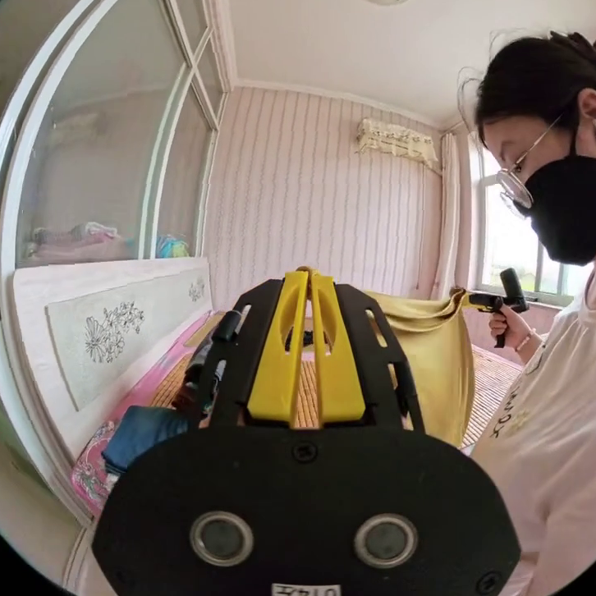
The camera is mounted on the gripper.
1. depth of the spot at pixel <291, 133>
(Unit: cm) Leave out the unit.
211.5
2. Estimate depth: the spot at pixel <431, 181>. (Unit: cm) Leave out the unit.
250.0
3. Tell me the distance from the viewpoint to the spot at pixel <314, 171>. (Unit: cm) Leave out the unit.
225.2
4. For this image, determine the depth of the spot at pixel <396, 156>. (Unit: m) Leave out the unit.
2.346
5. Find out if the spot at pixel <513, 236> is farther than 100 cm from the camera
Yes
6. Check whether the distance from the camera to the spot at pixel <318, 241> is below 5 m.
Yes
